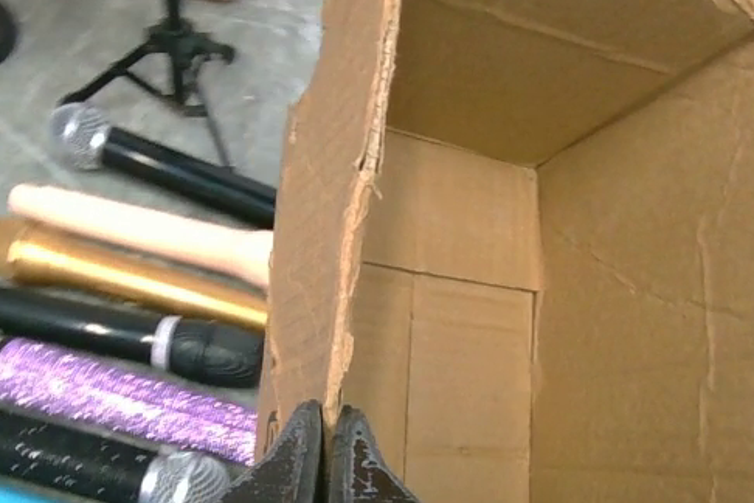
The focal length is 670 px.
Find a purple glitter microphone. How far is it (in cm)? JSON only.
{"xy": [30, 373], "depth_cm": 41.9}
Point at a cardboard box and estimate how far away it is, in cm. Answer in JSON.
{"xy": [551, 277], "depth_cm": 30.8}
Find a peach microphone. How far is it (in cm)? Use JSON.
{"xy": [222, 249], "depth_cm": 50.0}
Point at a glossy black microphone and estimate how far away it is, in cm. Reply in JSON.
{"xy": [199, 350], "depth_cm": 45.0}
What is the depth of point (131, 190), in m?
0.548
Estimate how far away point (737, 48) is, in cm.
22.6
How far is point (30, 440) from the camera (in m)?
0.404
